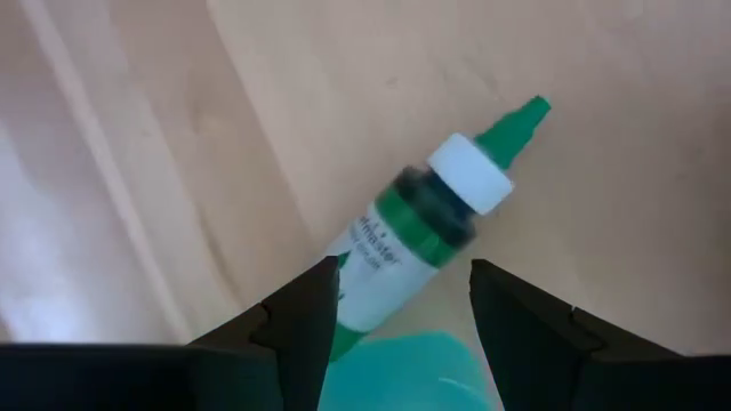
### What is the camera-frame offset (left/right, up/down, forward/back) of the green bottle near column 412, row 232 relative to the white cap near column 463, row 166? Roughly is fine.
left by 2 cm, down by 2 cm and forward by 0 cm

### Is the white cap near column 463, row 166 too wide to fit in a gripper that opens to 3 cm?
nope

